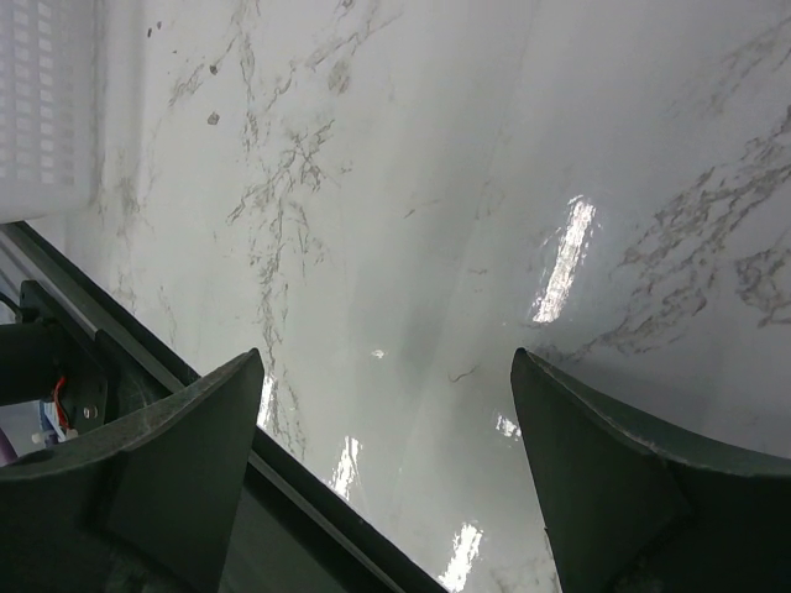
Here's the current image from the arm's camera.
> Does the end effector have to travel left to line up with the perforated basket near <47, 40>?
yep
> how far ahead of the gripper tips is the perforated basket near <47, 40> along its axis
24.6 cm
